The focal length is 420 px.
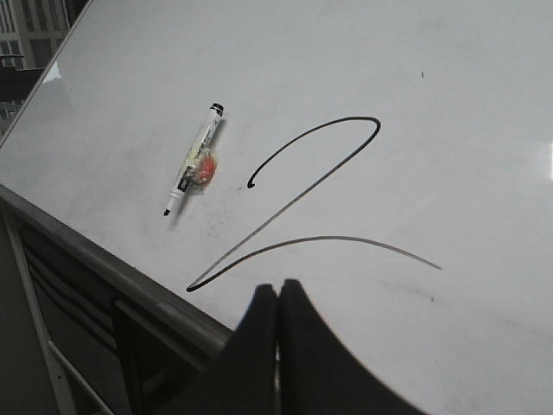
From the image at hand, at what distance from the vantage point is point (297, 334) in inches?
3.35

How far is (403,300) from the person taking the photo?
0.30m

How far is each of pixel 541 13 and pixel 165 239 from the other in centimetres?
40.1

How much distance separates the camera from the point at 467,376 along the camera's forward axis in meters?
0.26

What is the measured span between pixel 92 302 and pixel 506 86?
0.64 metres

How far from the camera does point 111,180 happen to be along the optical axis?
1.865ft

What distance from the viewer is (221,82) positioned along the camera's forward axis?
1.722ft

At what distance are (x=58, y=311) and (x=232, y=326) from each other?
618mm

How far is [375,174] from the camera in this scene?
352mm

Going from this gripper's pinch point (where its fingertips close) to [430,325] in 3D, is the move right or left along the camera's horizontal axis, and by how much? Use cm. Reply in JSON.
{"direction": "right", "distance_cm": 9.9}

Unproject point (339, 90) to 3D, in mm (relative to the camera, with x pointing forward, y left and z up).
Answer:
(414, -58, 106)

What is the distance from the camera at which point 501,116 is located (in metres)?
0.31

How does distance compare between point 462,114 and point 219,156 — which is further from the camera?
point 219,156

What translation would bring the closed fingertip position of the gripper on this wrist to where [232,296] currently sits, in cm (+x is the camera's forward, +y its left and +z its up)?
(26.3, 4.3, -5.7)

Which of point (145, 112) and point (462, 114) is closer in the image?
point (462, 114)

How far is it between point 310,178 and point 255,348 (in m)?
0.31

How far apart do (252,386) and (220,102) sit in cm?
47.0

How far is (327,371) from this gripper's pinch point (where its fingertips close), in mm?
46

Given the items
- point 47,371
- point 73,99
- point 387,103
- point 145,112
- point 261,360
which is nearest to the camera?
point 261,360

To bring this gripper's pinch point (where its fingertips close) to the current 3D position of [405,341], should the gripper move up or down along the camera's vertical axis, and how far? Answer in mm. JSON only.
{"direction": "down", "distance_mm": 64}

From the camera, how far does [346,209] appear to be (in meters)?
0.35

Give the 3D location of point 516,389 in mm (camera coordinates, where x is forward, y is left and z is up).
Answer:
(243, -135, -109)

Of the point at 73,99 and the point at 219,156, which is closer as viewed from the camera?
the point at 219,156

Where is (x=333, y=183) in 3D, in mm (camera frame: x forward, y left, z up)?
(372, -47, 13)

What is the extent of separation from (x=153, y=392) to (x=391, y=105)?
22.08 inches

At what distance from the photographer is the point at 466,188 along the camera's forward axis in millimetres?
306

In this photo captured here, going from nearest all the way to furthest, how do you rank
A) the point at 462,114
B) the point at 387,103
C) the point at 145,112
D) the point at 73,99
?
the point at 462,114 < the point at 387,103 < the point at 145,112 < the point at 73,99
